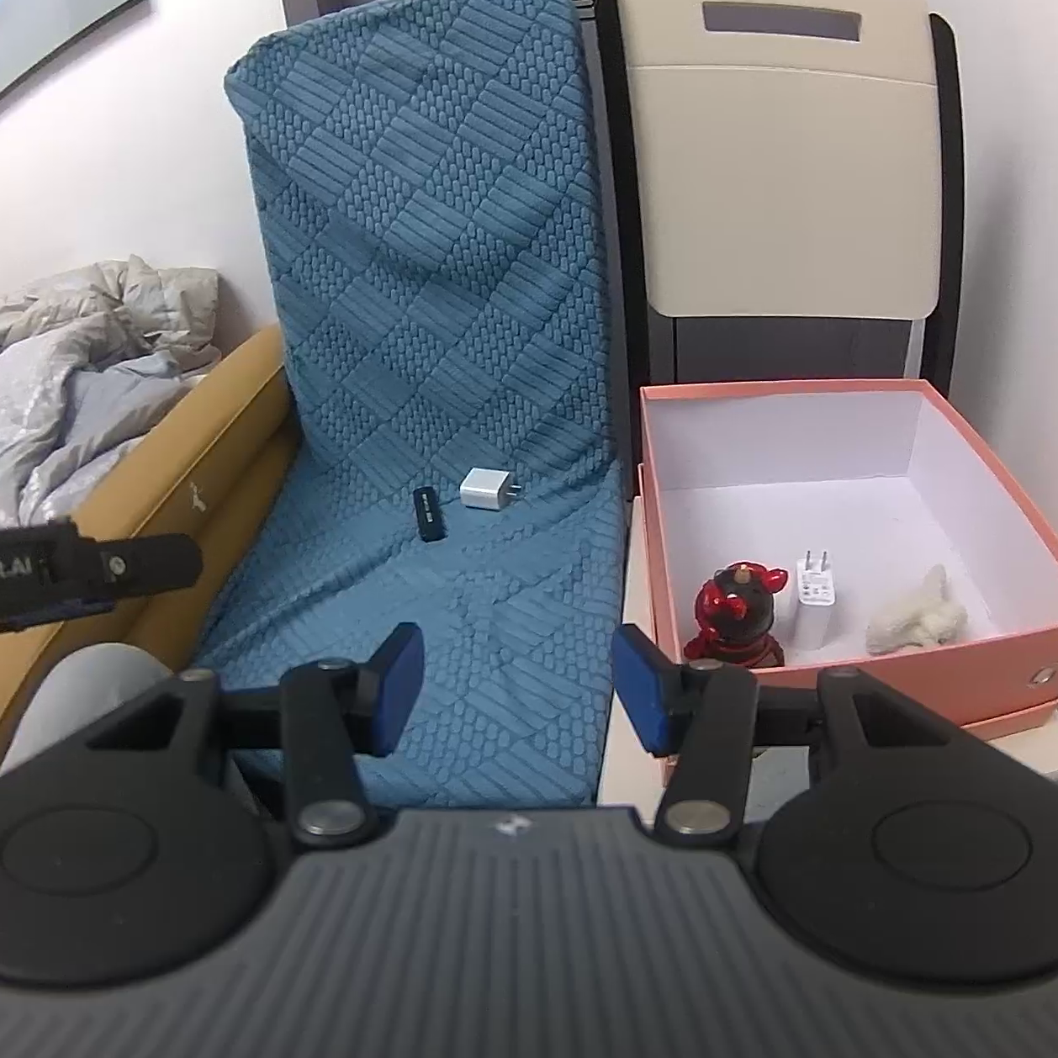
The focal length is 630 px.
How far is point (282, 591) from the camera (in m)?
0.624
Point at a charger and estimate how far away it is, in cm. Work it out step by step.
Location: (481, 489)
Edges: (460, 486), (520, 492)
Span in the image = √((520 - 460)² + (492 - 486)²) = 60 px
Physical span ≈ 6.6 cm
Depth = focal length × physical span / span in the image = 630 × 6.6 / 60 = 69.3 cm
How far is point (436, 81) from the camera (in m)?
0.470
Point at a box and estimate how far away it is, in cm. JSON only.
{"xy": [1045, 616], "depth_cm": 31.3}
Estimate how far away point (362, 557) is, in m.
0.631
